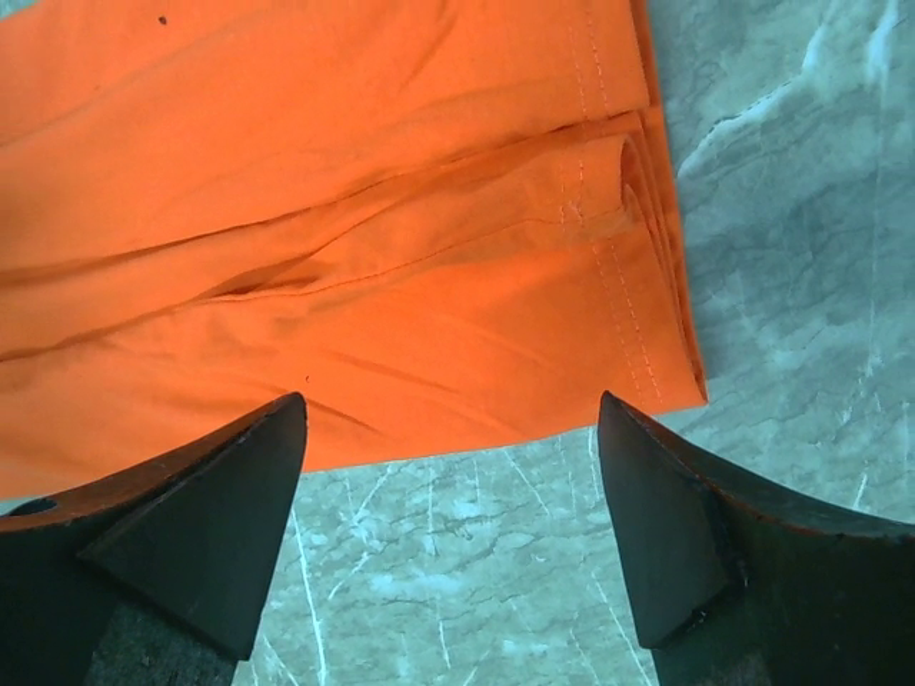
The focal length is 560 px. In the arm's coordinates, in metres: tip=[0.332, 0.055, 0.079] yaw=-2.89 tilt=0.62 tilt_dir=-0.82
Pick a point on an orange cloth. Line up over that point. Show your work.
Orange cloth: at (389, 210)
Where the gripper would land: (512, 334)
Error right in the picture ≈ -0.042 m
Error up in the picture ≈ 0.044 m
Picture right, in the arm's axes = (cos(yaw), sin(yaw)) = (cos(-2.89), sin(-2.89)) = (-0.969, -0.249)
Picture up, in the arm's axes = (-sin(yaw), cos(yaw)) = (0.249, -0.969)
Move = error right * picture right + error up * picture up = -0.042 * (-0.969, -0.249) + 0.044 * (0.249, -0.969) = (0.052, -0.032) m
New position = tip + move = (0.332, 0.055) + (0.052, -0.032) = (0.384, 0.023) m
Distance to move = sqrt(0.052^2 + (-0.032)^2) = 0.061 m
Lined up before the move (within 0.02 m)? 0.061 >= 0.02, so no
